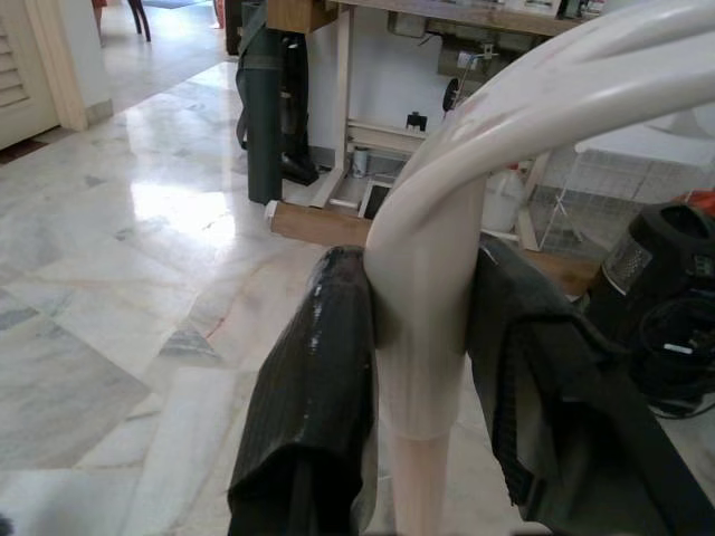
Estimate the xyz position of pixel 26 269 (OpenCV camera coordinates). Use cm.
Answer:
(-88.7, 1.4, 120.3)

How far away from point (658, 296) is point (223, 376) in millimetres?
951

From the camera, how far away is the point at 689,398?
0.995 meters

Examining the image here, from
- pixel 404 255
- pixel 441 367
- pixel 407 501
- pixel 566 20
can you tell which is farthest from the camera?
pixel 566 20

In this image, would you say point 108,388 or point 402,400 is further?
point 108,388

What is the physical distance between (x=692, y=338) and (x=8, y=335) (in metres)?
1.494

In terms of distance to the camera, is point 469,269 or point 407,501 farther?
point 407,501

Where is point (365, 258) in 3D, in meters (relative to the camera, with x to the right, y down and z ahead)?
(0.001, -0.001, 0.081)

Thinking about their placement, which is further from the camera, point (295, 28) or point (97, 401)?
point (295, 28)

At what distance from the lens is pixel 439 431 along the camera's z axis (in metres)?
0.111

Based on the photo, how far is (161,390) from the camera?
3.150ft

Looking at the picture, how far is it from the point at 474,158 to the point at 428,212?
0.011 meters

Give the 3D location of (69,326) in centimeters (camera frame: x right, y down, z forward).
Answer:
(-68.4, 14.8, 106.7)

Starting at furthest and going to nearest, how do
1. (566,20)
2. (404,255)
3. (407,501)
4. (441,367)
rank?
(566,20) > (407,501) > (441,367) > (404,255)

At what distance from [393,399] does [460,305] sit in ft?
0.102

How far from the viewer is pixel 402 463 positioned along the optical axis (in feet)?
0.388

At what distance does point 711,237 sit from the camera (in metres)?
0.932

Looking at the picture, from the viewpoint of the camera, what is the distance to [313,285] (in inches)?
3.02

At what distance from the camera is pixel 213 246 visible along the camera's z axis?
1373mm

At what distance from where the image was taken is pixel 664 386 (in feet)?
3.236

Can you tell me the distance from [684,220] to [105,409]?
51.39 inches

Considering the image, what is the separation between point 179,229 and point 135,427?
0.695 metres

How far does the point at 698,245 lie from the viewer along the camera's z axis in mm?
919
